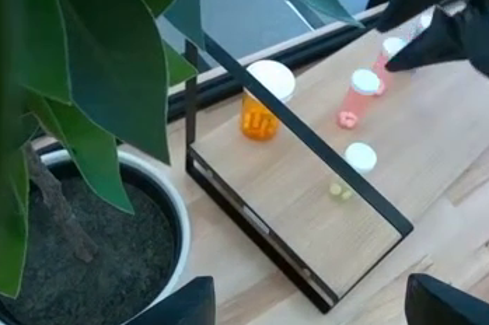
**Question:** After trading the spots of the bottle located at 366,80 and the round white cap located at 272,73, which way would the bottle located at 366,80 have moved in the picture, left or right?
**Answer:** Left.

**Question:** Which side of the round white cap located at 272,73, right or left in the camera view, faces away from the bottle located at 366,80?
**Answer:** Left.

